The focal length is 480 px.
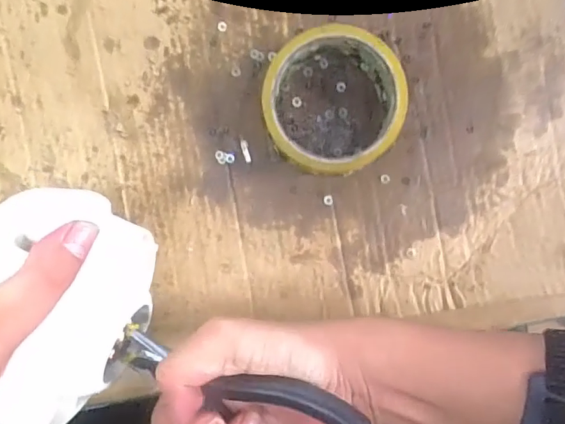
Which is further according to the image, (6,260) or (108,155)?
(108,155)

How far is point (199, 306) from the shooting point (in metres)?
0.348

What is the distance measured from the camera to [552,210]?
1.141ft

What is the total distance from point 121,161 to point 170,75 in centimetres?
7.1

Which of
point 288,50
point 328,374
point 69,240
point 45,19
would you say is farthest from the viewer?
point 45,19

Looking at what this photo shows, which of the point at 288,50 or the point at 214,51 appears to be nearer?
the point at 288,50

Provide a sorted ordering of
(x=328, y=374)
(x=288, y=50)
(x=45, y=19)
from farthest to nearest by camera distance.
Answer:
(x=45, y=19) → (x=288, y=50) → (x=328, y=374)

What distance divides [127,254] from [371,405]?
16.3cm

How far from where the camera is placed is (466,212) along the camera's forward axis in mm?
350

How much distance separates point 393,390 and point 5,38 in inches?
13.53

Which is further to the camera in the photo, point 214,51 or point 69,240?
point 214,51

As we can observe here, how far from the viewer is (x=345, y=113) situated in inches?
13.69

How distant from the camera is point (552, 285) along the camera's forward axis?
0.337 meters

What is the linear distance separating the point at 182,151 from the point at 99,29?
0.104 metres

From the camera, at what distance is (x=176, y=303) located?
348 mm

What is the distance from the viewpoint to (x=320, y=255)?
0.349m

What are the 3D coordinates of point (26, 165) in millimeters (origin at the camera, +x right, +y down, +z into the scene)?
(-187, -34, 340)

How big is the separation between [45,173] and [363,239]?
0.777 ft

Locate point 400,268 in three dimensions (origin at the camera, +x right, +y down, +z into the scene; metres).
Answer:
(0.085, 0.041, 0.349)

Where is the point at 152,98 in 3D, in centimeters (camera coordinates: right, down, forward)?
(-9.4, -8.2, 34.1)

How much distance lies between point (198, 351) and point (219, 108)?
0.590 feet

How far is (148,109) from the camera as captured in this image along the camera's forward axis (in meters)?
0.341

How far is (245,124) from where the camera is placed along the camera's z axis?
34.6 centimetres
